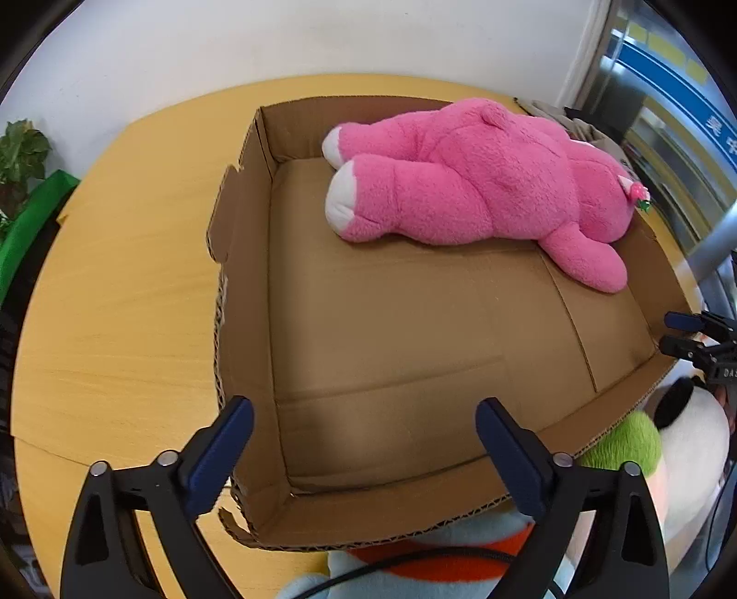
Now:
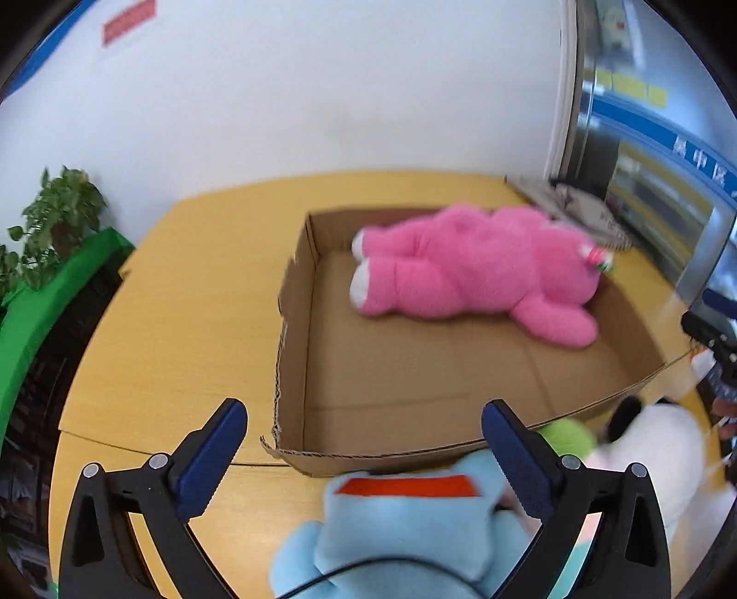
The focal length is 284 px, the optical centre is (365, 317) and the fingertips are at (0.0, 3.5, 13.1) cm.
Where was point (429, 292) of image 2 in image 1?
[445, 209]
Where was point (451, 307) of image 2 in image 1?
[475, 232]
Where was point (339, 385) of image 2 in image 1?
[320, 355]
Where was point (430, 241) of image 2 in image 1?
[441, 140]
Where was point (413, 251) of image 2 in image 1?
[415, 154]
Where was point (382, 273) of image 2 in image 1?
[375, 179]
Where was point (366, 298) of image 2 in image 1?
[353, 216]
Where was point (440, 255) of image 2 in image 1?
[460, 158]
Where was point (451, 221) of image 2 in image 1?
[473, 115]
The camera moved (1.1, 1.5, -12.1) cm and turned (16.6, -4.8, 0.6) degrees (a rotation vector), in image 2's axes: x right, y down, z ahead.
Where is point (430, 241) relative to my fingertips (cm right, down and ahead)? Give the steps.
Match in image 1: (441, 140)
Lens distortion: too large to triangulate
Depth ≈ 32.1 cm
Right of the camera ≈ 7.7 cm
Down from the camera ≈ -9.0 cm
Offset = (right, down, depth) - fingertips = (7.7, -9.0, 32.1) - (0.0, 3.5, 13.1) = (7.7, -12.5, 19.0) cm
Would the fingertips close on that exact spot? no
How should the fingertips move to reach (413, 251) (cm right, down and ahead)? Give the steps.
Match in image 1: (415, 154)
Lens distortion: too large to triangulate
Depth ≈ 35.0 cm
Right of the camera ≈ 6.2 cm
Down from the camera ≈ -8.4 cm
Offset = (right, down, depth) - fingertips = (6.2, -8.4, 35.0) - (0.0, 3.5, 13.1) = (6.2, -11.9, 21.9) cm
Would the fingertips close on that exact spot? no
